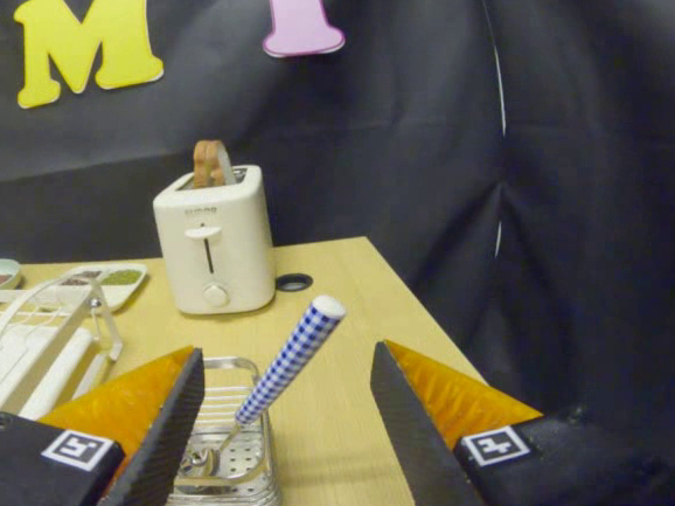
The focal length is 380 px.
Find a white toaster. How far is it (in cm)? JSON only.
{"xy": [214, 240], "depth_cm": 39.0}
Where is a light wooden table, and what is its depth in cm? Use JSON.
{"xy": [348, 476], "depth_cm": 16.8}
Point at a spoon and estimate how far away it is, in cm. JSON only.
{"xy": [278, 382], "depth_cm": 13.5}
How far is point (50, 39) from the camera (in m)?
0.607
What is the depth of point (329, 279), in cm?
49.7
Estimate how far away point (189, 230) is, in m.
0.386
